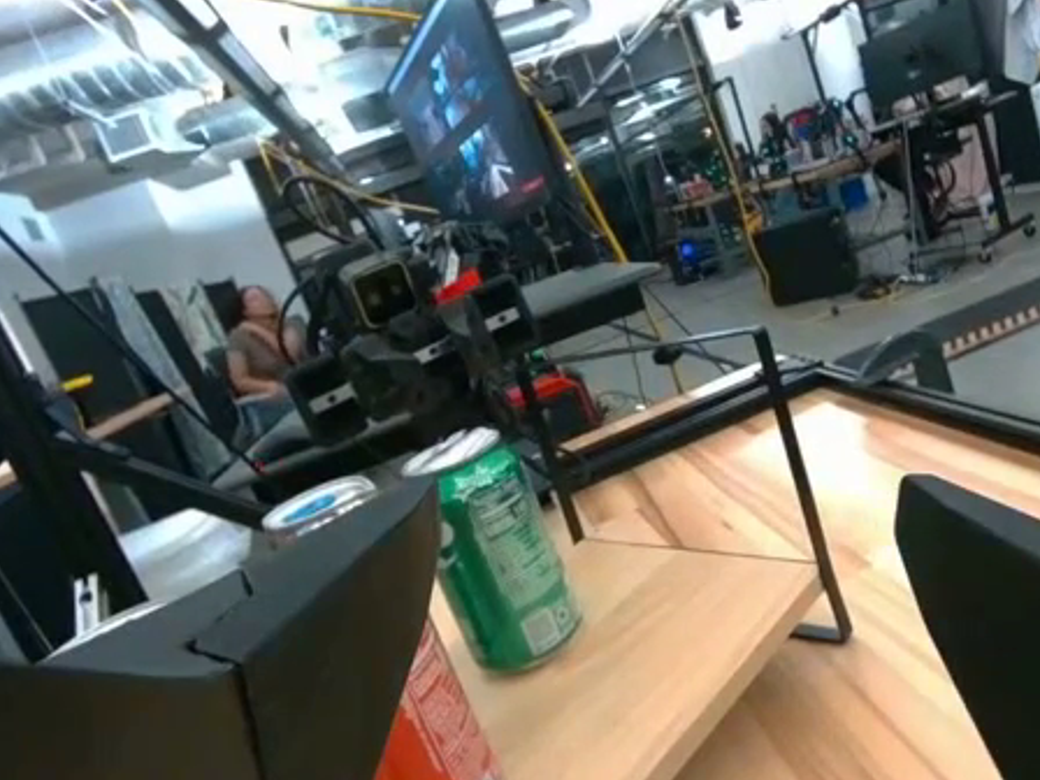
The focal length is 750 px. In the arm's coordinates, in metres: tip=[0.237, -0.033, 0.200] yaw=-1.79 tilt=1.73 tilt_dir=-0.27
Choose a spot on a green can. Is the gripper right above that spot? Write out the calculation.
Green can: at (502, 574)
Where the gripper would land: below the image
Gap right in the image: about -0.106 m
Gap up in the image: about 0.255 m
Image right, in the arm's axes = (cos(yaw), sin(yaw)) = (cos(-1.79), sin(-1.79)) = (-0.217, -0.976)
Image up, in the arm's axes = (-sin(yaw), cos(yaw)) = (0.976, -0.217)
Move = gap right * image right + gap up * image up = -0.106 * (-0.217, -0.976) + 0.255 * (0.976, -0.217) = (0.272, 0.048) m
Goal = tip + move = (0.237, -0.033) + (0.272, 0.048) = (0.509, 0.015) m
Distance to move = sqrt(0.272^2 + 0.048^2) = 0.276 m
Lined up (within 0.02 m)? 0.276 >= 0.02, so no
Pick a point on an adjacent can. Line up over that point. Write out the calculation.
Adjacent can: at (439, 737)
Where the gripper would land: below the image
Gap right in the image: about -0.119 m
Gap up in the image: about 0.146 m
Image right, in the arm's axes = (cos(yaw), sin(yaw)) = (cos(-1.79), sin(-1.79)) = (-0.217, -0.976)
Image up, in the arm's axes = (-sin(yaw), cos(yaw)) = (0.976, -0.217)
Move = gap right * image right + gap up * image up = -0.119 * (-0.217, -0.976) + 0.146 * (0.976, -0.217) = (0.168, 0.084) m
Goal = tip + move = (0.237, -0.033) + (0.168, 0.084) = (0.405, 0.051) m
Distance to move = sqrt(0.168^2 + 0.084^2) = 0.188 m
Lined up to begin with (within 0.02 m)? 0.188 >= 0.02, so no
